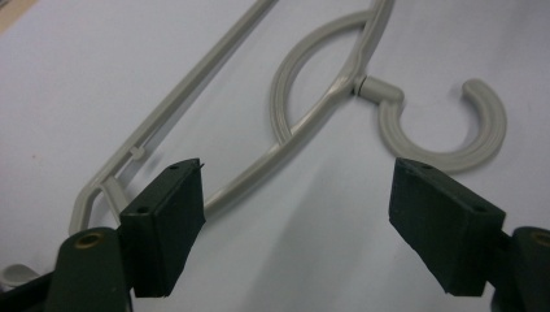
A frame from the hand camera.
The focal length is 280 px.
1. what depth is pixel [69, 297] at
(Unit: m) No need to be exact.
0.05 m
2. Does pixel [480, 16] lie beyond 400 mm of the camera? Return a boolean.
false
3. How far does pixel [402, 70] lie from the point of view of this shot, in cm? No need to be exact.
18 cm
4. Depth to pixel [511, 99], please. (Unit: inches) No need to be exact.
6 in
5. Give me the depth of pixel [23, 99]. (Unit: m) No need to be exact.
0.24 m
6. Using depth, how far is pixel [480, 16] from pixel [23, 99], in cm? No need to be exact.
36 cm
